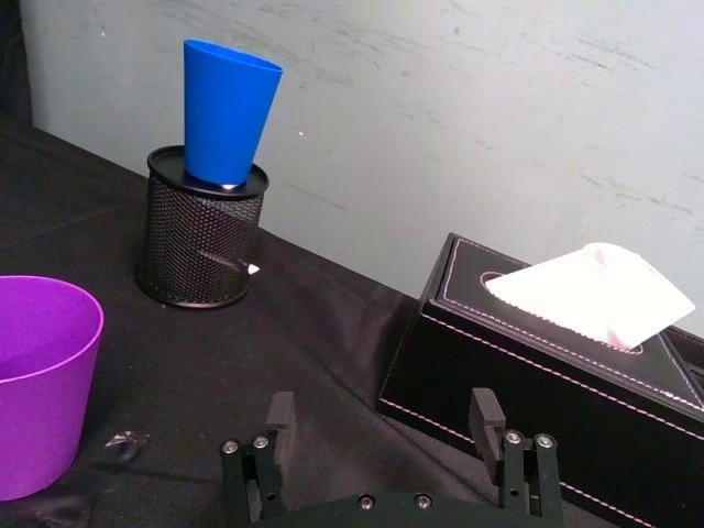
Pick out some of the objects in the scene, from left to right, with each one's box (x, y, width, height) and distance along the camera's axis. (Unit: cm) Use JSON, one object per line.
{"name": "purple cup", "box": [0, 276, 103, 225], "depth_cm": 19.5}
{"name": "black mesh pen holder", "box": [136, 146, 132, 162], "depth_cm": 29.4}
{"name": "blue cup", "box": [184, 40, 99, 145], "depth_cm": 26.1}
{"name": "black tissue box", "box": [377, 234, 327, 293], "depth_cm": 24.3}
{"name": "white tissue", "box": [485, 243, 210, 106], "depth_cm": 26.7}

